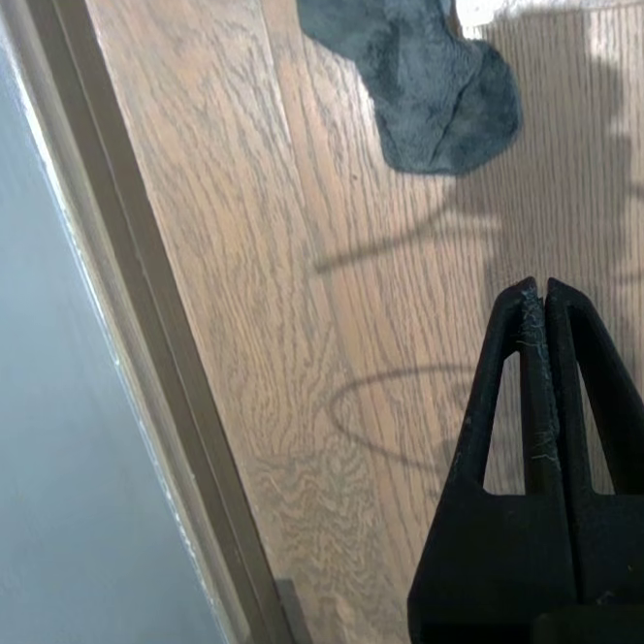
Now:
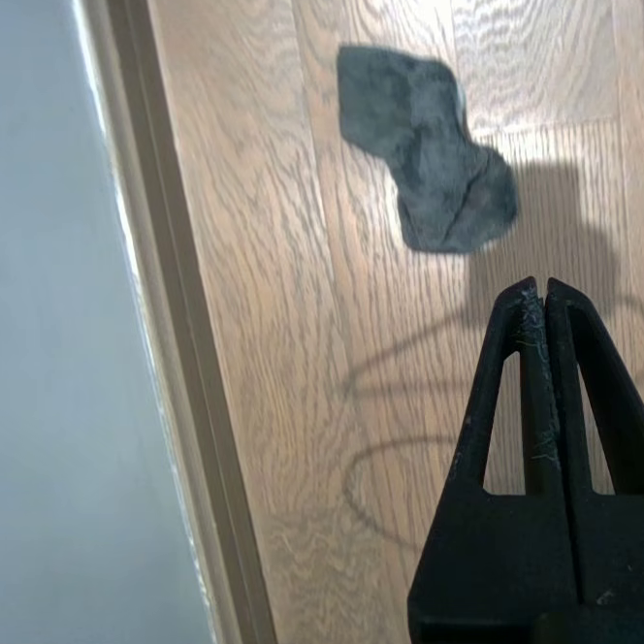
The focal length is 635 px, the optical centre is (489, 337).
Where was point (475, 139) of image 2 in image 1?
[466, 33]
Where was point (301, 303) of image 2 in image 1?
[268, 232]
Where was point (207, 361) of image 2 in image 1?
[166, 300]
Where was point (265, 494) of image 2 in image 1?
[246, 436]
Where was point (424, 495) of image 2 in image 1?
[417, 436]
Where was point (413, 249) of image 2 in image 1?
[396, 170]
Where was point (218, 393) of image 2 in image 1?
[184, 334]
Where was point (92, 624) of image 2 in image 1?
[59, 605]
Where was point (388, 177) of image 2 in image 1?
[361, 84]
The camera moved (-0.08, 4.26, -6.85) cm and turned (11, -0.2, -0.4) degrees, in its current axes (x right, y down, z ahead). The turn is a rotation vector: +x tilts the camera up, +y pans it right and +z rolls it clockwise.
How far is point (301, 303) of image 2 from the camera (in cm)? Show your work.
Match in image 1: (268, 232)
Lens distortion: small
Without the rotation = (268, 232) rotated by (-11, 0.2, 0.4) degrees = (274, 353)
Disparity in y = 353 - 303 = 50 px
Pixels from centre = 353 - 337 = 16 px
Depth = (focal length * move down - pixels from centre * move ahead) / disparity = (635 * 4.26 - 16 * (-6.85)) / 50 = (2705.1 - (-109.6)) / 50 = 2814.7 / 50 = 56.3 cm
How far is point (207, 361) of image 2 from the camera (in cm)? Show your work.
Match in image 1: (166, 300)
Lens distortion: small
Without the rotation = (166, 300) rotated by (-11, 0.2, 0.4) degrees = (166, 420)
Disparity in y = 420 - 361 = 59 px
Pixels from centre = 420 - 337 = 83 px
Depth = (focal length * move down - pixels from centre * move ahead) / disparity = (635 * 4.26 - 83 * (-6.85)) / 59 = (2705.1 - (-568.55)) / 59 = 3273.65 / 59 = 55.5 cm
